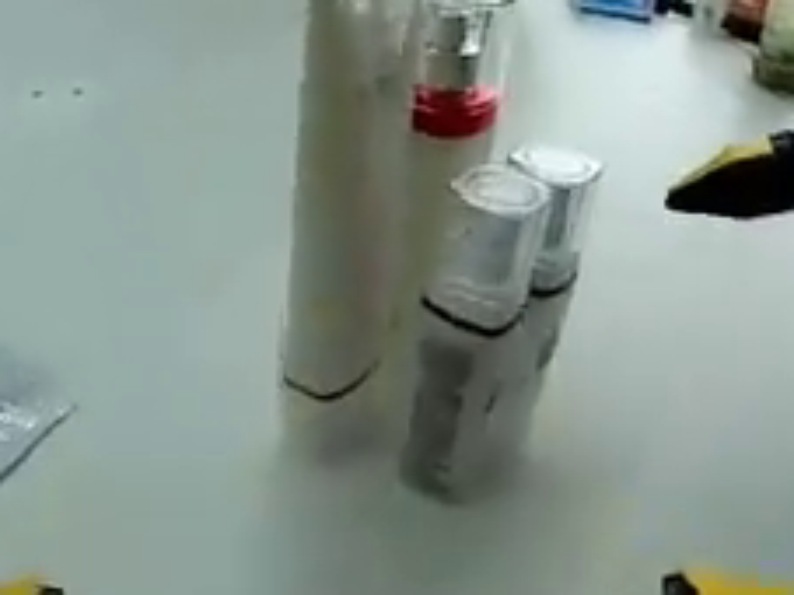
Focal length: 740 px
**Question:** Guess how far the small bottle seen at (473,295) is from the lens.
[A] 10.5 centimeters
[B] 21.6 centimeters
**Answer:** B

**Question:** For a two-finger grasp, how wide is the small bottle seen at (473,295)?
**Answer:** 2.8 centimeters

